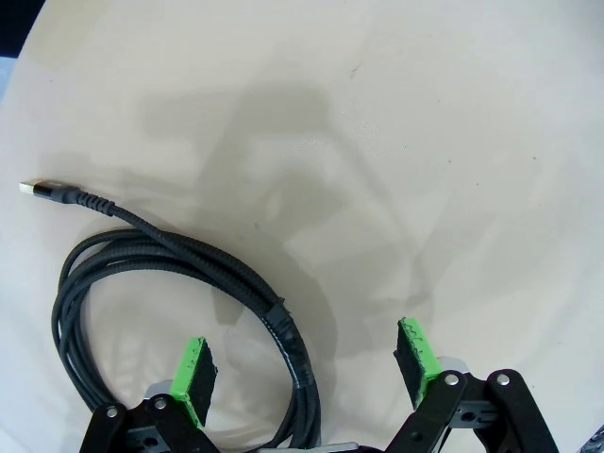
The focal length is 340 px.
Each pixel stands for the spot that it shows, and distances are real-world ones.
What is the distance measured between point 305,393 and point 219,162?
0.11 meters

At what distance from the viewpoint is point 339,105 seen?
0.418ft

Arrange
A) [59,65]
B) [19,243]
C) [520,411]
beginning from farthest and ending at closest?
[19,243]
[59,65]
[520,411]

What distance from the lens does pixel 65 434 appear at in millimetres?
191

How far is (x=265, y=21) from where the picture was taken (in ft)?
0.38

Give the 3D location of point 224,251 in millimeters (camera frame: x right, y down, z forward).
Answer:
(-33, 9, 141)

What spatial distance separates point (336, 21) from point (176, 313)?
0.486 feet

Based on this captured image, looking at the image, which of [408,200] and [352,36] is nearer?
[352,36]

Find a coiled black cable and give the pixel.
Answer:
(124, 274)

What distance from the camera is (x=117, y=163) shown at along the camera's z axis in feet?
0.43

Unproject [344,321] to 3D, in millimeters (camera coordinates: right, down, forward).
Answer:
(21, 43, 157)

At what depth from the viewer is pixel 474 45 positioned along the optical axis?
12.0 centimetres

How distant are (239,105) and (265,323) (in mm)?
91

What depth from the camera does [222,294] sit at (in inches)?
5.99

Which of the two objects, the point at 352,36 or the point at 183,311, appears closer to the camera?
the point at 352,36

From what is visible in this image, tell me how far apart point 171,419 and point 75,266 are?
104 millimetres

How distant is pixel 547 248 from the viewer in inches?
5.91

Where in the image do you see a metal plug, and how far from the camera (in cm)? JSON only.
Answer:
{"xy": [38, 189], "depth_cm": 12.5}

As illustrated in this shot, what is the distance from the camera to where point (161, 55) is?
118mm
